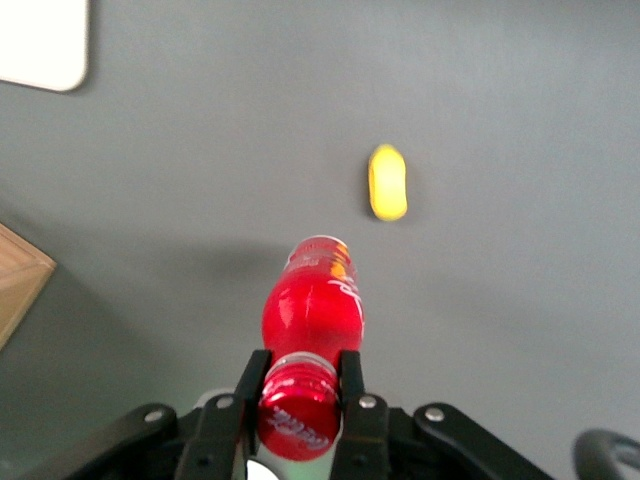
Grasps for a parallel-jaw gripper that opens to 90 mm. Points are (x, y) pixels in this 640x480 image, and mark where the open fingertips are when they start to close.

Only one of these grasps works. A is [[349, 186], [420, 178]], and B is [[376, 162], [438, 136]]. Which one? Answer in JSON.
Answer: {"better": "A", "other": "finger_hits_object"}

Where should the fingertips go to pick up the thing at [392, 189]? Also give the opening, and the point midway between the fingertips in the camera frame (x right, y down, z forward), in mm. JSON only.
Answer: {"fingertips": [[359, 184], [410, 181]], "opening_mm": 60, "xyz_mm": [71, -68, 455]}

